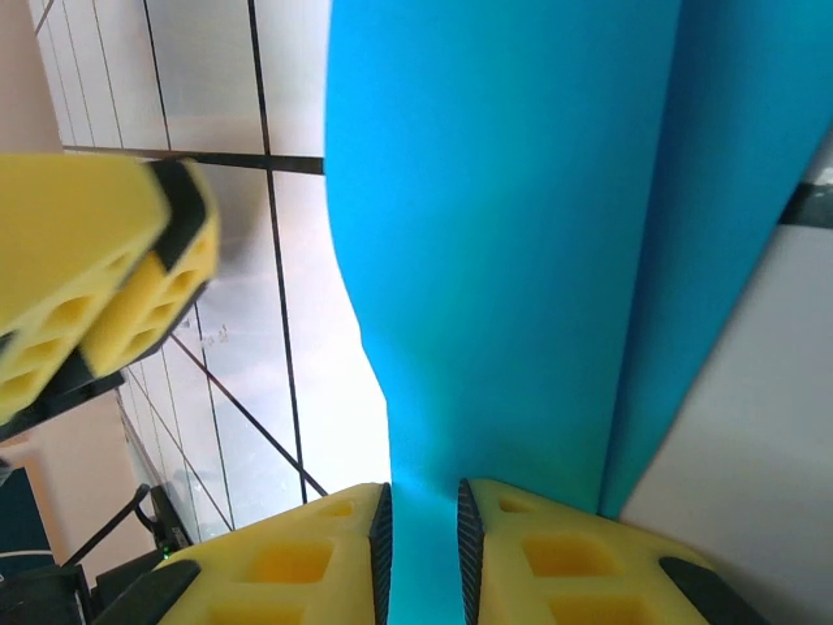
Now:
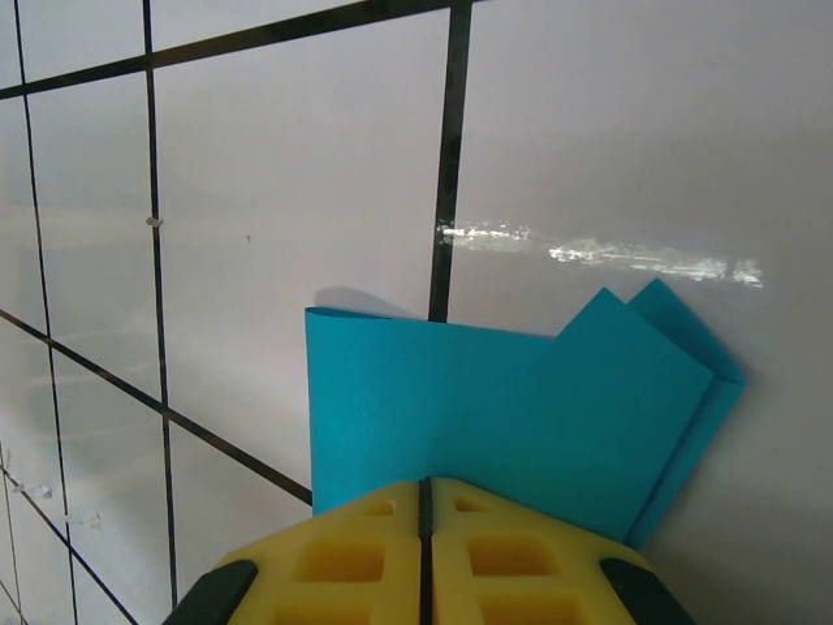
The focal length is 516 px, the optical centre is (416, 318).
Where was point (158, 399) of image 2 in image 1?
[261, 150]
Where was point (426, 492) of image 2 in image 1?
on the gripper
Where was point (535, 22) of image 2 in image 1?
out of view
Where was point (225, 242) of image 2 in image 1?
out of view
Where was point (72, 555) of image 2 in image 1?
[211, 382]
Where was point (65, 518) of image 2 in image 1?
[201, 344]
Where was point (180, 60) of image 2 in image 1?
out of view
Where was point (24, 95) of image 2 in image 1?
out of view
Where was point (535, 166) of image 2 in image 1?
out of view
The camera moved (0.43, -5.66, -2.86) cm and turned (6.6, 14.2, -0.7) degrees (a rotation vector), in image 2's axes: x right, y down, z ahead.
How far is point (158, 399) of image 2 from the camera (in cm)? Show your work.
In image 1: (261, 150)
Lens distortion: small
With the camera's turn undone = (261, 150) rotated by (-6.6, -14.2, 0.7) degrees = (117, 196)
Shift in y = 196 - 399 = -203 px
Pixels from centre = 196 - 318 = -122 px
Depth = (focal length * move down - pixels from centre * move ahead) / shift = (516 * (-5.66) - (-122) * (-2.86)) / (-203) = (-2920.56 - 348.92) / (-203) = -3269.48 / (-203) = 16.1 cm
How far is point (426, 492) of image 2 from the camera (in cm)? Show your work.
In image 1: it moves with the camera, so can't triangulate
Depth by eye ~ 8.2 cm
